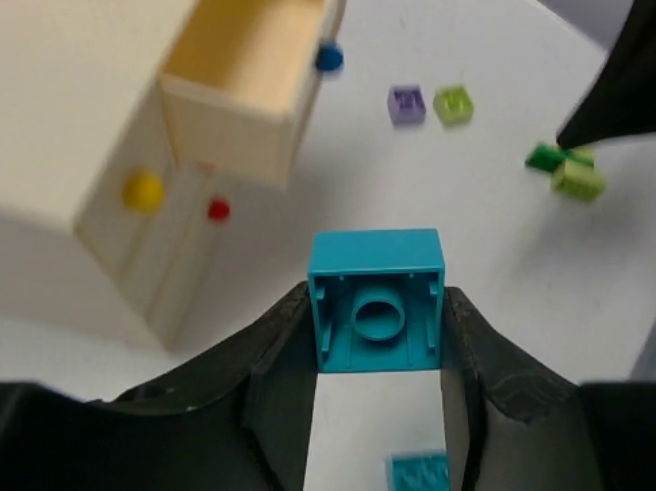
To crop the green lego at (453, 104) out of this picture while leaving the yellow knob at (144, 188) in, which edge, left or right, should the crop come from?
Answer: Right
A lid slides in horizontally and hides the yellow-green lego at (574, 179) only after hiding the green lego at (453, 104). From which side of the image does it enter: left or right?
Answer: Left
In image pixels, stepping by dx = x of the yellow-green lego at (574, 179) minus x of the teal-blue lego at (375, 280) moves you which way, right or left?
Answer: Right
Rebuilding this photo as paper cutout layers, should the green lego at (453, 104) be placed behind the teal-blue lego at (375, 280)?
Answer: Yes
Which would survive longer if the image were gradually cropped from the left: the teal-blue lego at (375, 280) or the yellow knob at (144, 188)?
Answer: The teal-blue lego
